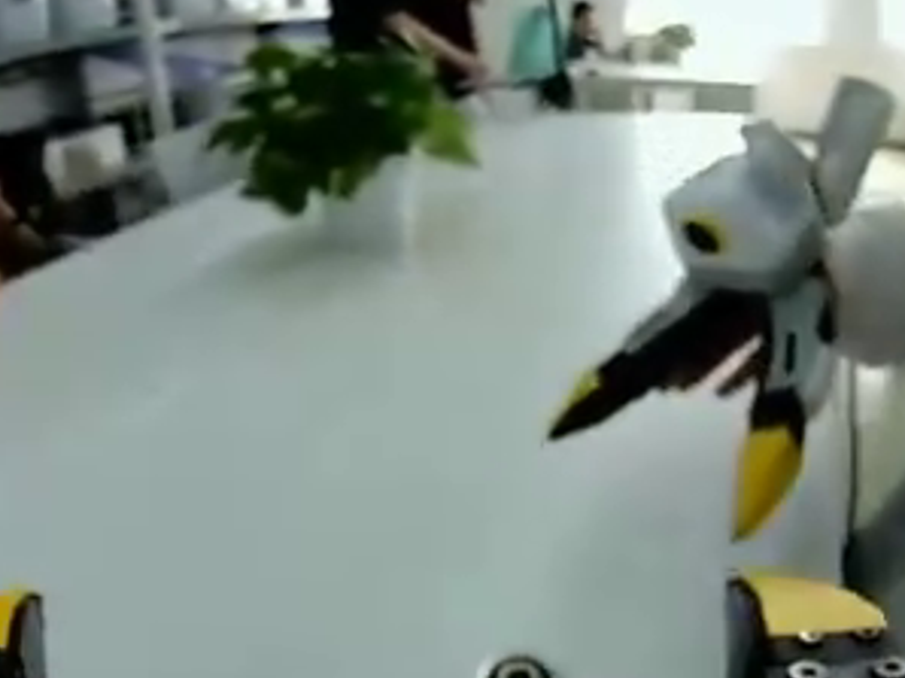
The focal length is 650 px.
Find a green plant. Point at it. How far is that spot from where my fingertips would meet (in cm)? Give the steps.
Where the fingertips would meet: pixel (387, 594), depth: about 11.6 cm
Green plant: pixel (320, 120), depth: about 80.3 cm
Ahead = object depth - fingertip depth = 80.3 - 11.6 = 68.7 cm
Right of the fingertips: about -6.5 cm
Down from the fingertips: about -27.8 cm
Total distance = sqrt(ahead^2 + right^2 + down^2) = sqrt(68.7^2 + (-6.5)^2 + (-27.8)^2) = 74.4 cm
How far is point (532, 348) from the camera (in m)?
0.588
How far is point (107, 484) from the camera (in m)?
0.465
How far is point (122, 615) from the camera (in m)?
0.338
